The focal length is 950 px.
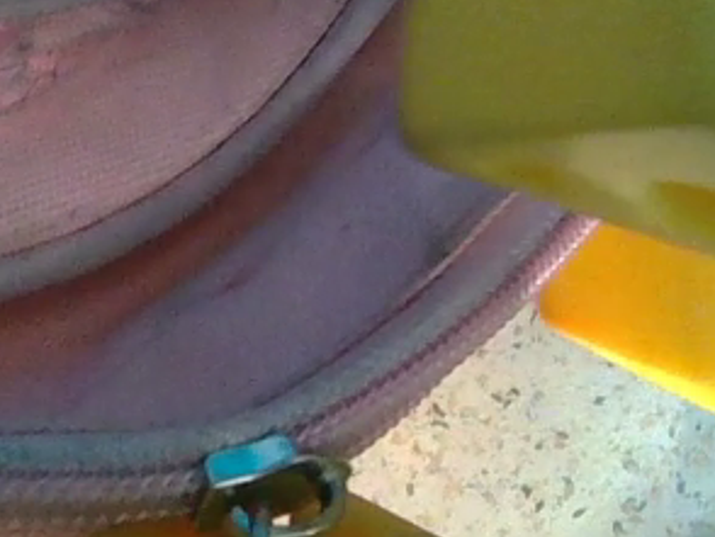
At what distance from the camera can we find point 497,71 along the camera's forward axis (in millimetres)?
65

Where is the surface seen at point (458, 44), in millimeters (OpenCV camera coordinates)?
(7, -17, 70)

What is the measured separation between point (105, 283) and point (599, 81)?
6.1 centimetres

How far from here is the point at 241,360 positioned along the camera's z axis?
3.68 inches

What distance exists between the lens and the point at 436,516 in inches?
6.54

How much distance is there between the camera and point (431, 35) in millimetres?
74

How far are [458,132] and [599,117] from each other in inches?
0.60

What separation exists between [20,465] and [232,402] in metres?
0.02

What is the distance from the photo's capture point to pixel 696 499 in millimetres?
192

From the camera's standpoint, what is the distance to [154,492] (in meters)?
0.08

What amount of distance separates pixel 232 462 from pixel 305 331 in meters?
0.02

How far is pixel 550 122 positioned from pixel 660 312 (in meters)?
0.08

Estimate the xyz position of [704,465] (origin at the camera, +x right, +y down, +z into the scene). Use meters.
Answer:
(0.066, 0.038, 0.195)

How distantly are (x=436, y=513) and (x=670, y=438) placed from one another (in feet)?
0.18

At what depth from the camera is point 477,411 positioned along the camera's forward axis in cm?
17.4

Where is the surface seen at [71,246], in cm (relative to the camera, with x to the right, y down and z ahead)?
(-2.9, -0.2, 9.4)

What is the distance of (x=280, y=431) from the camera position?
84 millimetres

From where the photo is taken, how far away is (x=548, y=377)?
0.18 metres
